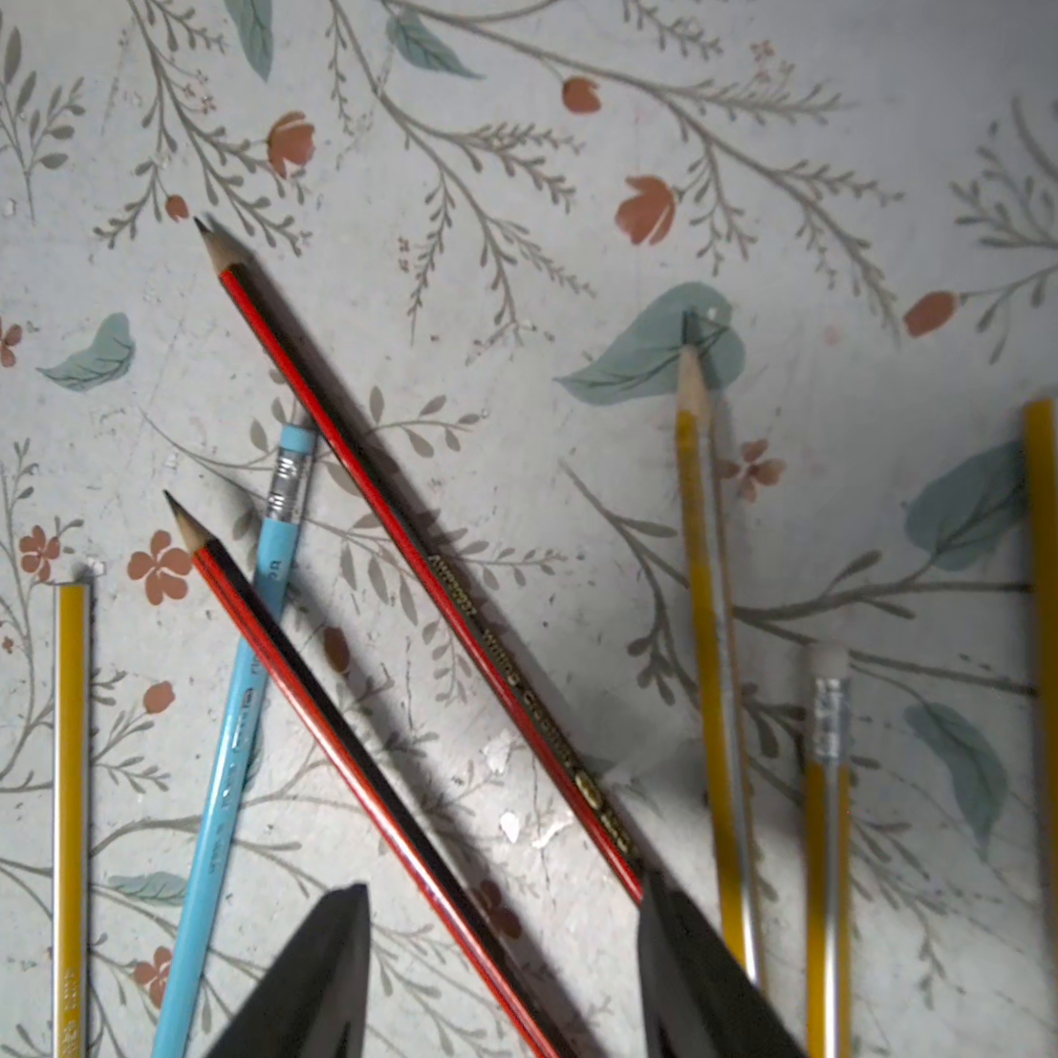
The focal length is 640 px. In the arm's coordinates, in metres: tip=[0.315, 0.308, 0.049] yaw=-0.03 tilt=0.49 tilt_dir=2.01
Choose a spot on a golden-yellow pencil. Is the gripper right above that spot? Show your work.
Golden-yellow pencil: at (1050, 420)
Going straight down, the gripper lands at: (560, 814)
Offset right in the image ≈ 0.082 m
Offset up in the image ≈ 0.071 m
Image right, in the arm's axes = (cos(yaw), sin(yaw)) = (cos(-0.03), sin(-0.03)) = (1.000, -0.030)
Image up, in the arm's axes = (-sin(yaw), cos(yaw)) = (0.030, 1.000)
Move = offset right * image right + offset up * image up = 0.082 * (1.000, -0.030) + 0.071 * (0.030, 1.000) = (0.084, 0.069) m
New position = tip + move = (0.315, 0.308) + (0.084, 0.069) = (0.399, 0.377) m
Distance to move = sqrt(0.084^2 + 0.069^2) = 0.109 m
Lined up (within 0.02 m)? 0.109 >= 0.02, so no
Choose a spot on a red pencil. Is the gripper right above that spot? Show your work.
Red pencil: at (280, 658)
Going straight down, the gripper lands at: (560, 814)
Offset right in the image ≈ -0.058 m
Offset up in the image ≈ 0.029 m
Image right, in the arm's axes = (cos(yaw), sin(yaw)) = (cos(-0.03), sin(-0.03)) = (1.000, -0.030)
Image up, in the arm's axes = (-sin(yaw), cos(yaw)) = (0.030, 1.000)
Move = offset right * image right + offset up * image up = -0.058 * (1.000, -0.030) + 0.029 * (0.030, 1.000) = (-0.057, 0.031) m
New position = tip + move = (0.315, 0.308) + (-0.057, 0.031) = (0.258, 0.339) m
Distance to move = sqrt((-0.057)^2 + 0.031^2) = 0.065 m
Lined up (within 0.02 m)? 0.065 >= 0.02, so no
